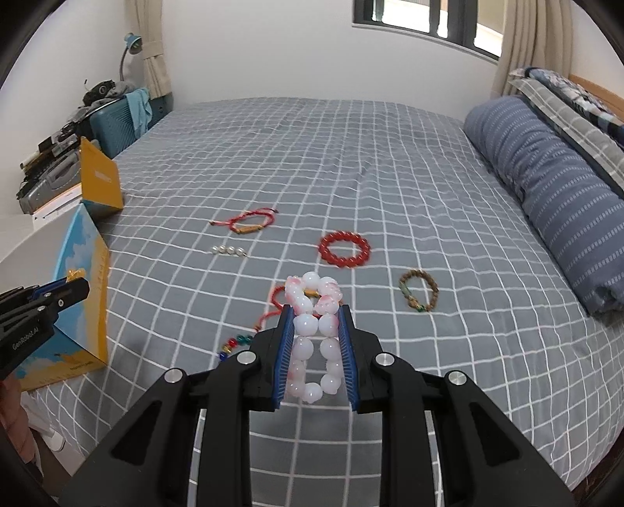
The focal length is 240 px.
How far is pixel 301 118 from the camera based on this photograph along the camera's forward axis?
807 mm

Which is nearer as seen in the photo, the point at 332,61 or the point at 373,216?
the point at 373,216

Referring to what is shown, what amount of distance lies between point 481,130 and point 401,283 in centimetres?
75.6

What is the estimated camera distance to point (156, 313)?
0.254 m

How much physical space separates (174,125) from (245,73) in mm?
417

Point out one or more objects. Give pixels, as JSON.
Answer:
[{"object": "pink-and-white bead bracelet", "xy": [314, 331]}]

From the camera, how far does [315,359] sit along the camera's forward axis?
23.2cm

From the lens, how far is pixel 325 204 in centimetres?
43.8

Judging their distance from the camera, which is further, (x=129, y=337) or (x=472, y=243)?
(x=472, y=243)

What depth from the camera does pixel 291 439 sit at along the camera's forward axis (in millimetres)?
173

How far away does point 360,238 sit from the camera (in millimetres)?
364

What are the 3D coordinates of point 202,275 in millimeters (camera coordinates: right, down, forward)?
(-160, 29, 304)

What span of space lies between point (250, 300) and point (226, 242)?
0.124 metres

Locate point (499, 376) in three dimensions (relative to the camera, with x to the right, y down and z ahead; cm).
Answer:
(21.9, 14.9, 20.2)

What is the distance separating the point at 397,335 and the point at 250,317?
6.60 inches

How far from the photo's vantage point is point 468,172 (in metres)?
0.608

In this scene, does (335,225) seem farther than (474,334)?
Yes

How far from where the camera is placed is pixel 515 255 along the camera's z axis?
1.134 ft
